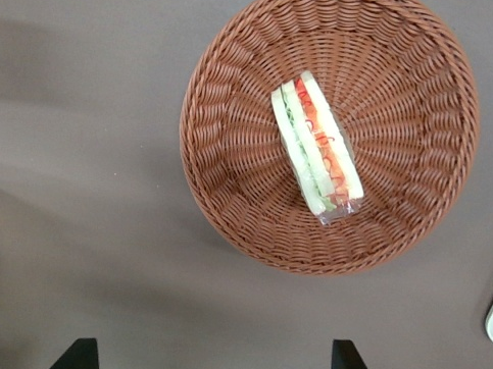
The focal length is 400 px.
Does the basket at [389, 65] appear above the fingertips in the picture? Yes
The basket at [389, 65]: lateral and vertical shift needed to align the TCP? Right by 6.3 inches / up by 6.6 inches
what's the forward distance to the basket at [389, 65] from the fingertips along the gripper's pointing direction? Roughly 10.7 inches
